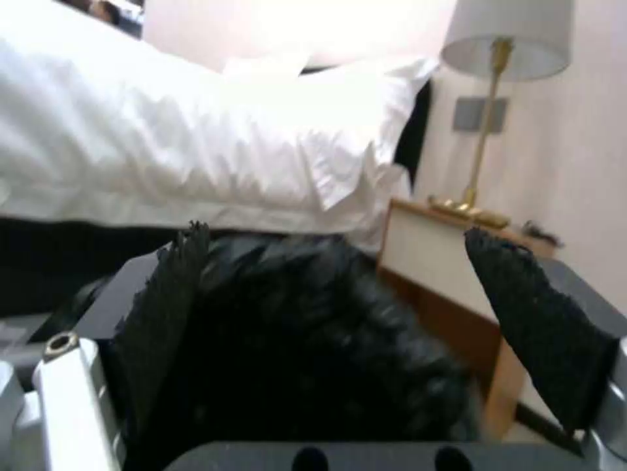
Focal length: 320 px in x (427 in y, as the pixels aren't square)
- real distance the spot at (319, 32) to the spot at (46, 182): 1.484 metres
- the white bedding at (196, 150) depth (from camera): 0.607 metres
- est. distance the spot at (32, 57) to the spot at (498, 117): 1.237 metres
- the spot at (32, 57) compared to the spot at (577, 348), nearer: the spot at (577, 348)
- 3D distance between the spot at (255, 209) and the white bedding at (196, 150): 0.168 metres
